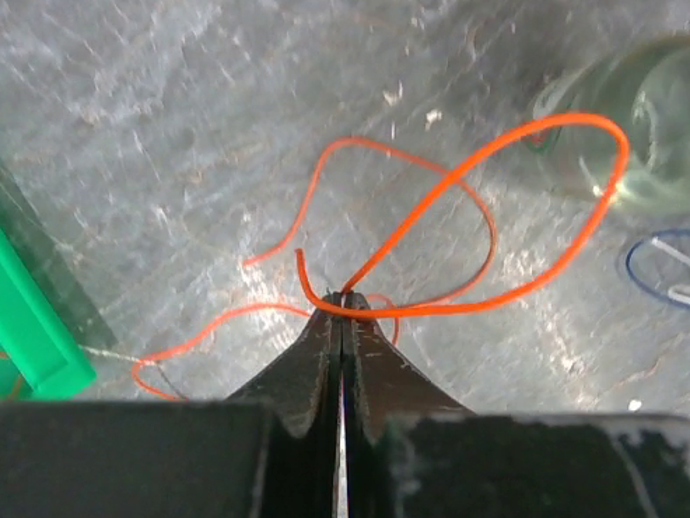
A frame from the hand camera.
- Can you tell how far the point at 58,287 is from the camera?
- 13 inches
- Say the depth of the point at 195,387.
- 13 inches
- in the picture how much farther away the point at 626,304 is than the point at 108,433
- 11 inches
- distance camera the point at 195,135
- 12 inches
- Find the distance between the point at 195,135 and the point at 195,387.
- 6 inches
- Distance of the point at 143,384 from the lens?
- 13 inches
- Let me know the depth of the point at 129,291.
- 12 inches
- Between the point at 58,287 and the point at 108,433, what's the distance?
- 13 inches
